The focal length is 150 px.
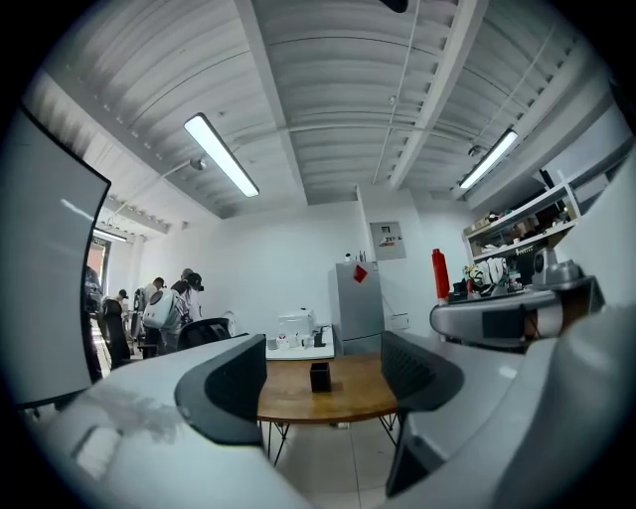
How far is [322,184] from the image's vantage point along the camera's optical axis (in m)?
2.214

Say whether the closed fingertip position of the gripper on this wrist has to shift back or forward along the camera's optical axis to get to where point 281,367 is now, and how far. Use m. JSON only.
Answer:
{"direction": "forward", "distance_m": 0.709}

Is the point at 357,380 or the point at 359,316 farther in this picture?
the point at 359,316

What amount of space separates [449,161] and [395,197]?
1069mm

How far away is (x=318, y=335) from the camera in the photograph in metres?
1.124

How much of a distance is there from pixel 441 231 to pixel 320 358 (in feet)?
8.826

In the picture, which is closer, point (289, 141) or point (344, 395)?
point (344, 395)

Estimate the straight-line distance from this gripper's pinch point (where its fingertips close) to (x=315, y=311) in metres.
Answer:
2.036

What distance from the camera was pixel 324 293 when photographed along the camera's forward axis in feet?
6.793

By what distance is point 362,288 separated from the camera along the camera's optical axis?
60.52 inches

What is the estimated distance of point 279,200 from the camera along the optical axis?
2442mm

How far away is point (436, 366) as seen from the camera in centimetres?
6.2

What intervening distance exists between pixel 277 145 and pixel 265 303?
82.17 inches

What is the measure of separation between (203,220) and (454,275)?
15.549 ft

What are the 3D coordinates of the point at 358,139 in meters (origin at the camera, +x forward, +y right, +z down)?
(1.452, 0.415, -1.388)

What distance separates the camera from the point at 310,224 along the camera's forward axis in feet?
7.610

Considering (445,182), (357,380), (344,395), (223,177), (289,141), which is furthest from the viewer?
(445,182)

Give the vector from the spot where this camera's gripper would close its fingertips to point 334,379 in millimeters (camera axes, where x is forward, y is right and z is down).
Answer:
(543, 53, 568)

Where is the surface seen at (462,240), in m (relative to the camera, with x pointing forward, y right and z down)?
(2.126, 2.533, -0.343)

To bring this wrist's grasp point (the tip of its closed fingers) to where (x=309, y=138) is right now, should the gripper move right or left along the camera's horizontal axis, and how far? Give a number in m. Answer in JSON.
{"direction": "left", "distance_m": 0.152}

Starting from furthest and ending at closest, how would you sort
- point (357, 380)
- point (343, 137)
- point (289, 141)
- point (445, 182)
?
point (445, 182) > point (343, 137) > point (289, 141) > point (357, 380)

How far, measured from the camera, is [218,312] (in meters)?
2.095

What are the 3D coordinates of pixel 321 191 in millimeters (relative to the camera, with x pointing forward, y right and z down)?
(2386, -16, -1133)

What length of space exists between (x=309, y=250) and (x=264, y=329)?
135.9 cm

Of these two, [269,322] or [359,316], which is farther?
[269,322]

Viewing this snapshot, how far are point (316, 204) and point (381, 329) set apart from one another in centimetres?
204.1

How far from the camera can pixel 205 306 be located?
2125 millimetres
